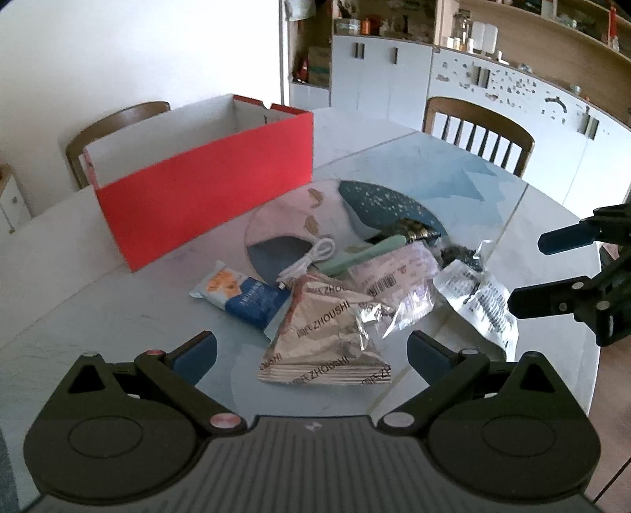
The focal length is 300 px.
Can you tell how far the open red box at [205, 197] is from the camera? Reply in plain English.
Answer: I'd say 30.7 centimeters.
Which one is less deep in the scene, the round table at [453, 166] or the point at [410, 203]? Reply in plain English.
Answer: The point at [410, 203] sits closer.
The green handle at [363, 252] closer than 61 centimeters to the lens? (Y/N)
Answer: Y.
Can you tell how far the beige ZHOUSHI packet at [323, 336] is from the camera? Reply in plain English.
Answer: That's 20.6 centimeters.
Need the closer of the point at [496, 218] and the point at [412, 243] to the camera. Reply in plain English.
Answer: Closer: the point at [412, 243]
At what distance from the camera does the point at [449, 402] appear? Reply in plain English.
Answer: 6.6 centimeters, roughly.
